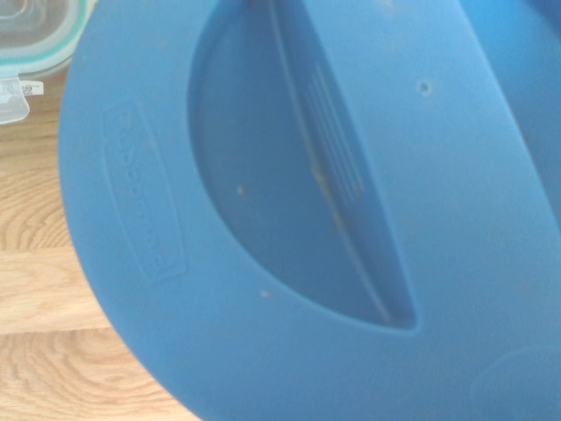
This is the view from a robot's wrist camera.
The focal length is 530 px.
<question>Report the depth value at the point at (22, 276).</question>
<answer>32.9 centimeters or so.</answer>
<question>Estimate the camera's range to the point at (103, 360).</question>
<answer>Around 32.0 centimeters.</answer>
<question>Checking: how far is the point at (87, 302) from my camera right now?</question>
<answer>Around 32.7 centimeters.</answer>
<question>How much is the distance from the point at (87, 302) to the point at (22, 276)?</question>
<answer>They're about 4.3 centimeters apart.</answer>
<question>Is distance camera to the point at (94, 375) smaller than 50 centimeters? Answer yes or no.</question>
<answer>yes</answer>
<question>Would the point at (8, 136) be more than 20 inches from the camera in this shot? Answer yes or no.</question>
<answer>no</answer>
